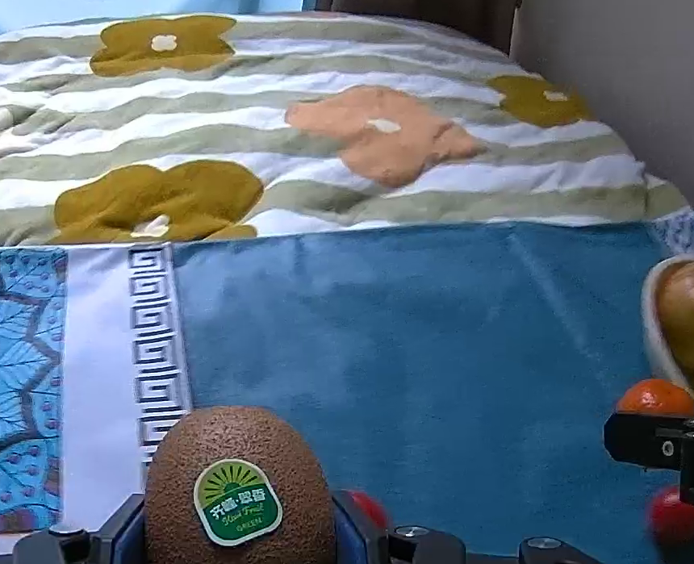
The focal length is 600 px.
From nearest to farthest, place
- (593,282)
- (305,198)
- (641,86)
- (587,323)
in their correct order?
(587,323) < (593,282) < (305,198) < (641,86)

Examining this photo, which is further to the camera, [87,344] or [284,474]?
[87,344]

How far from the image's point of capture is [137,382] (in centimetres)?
28.3

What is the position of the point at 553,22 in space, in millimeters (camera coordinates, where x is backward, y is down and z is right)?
(-1351, -654, 534)

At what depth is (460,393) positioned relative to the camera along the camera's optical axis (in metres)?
0.315

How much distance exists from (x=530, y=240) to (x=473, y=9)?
130.6cm

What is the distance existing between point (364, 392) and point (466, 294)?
0.108 metres

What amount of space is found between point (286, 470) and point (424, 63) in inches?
44.24

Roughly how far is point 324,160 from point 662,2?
0.841 m

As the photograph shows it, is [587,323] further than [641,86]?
No

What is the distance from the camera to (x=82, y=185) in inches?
28.40

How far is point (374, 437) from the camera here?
0.284 m

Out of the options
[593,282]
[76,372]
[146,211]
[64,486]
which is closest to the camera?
[64,486]

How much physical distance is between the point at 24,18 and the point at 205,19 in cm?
54.4

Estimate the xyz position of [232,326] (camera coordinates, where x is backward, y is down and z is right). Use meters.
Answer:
(-0.322, 0.024, -0.062)

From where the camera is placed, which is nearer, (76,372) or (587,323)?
(76,372)

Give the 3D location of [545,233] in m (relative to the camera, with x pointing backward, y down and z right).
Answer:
(-0.442, -0.040, 0.151)

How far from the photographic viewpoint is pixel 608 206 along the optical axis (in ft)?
2.815

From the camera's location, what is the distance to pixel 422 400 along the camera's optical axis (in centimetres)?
30.7

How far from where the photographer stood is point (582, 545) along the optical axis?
25.6 cm

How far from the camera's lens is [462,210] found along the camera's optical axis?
0.809m

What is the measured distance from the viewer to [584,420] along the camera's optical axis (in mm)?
314

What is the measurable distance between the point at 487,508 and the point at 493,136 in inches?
31.74
